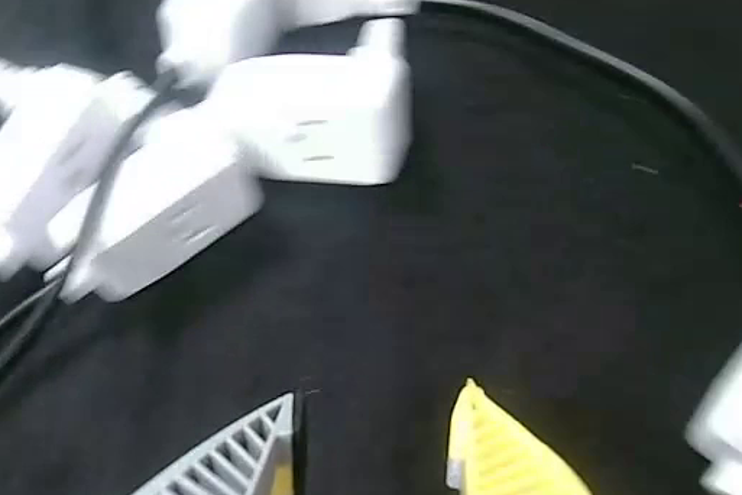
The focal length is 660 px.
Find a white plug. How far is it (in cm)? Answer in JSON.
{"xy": [321, 117], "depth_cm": 17.5}
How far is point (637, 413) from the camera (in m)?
0.164
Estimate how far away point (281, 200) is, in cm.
20.1
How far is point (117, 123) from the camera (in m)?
0.195
